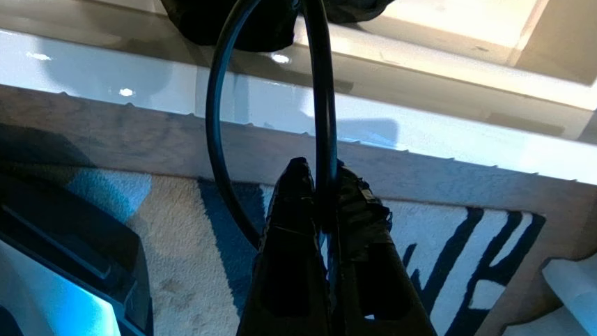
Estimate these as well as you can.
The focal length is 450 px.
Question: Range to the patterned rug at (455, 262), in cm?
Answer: 81.0 centimetres

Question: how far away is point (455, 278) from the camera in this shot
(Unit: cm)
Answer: 82.8 centimetres

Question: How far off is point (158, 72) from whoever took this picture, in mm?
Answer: 153 millimetres

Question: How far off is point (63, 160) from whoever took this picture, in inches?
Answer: 23.6 inches

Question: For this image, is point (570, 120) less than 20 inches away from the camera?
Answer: Yes

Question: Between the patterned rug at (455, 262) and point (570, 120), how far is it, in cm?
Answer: 63.5 centimetres

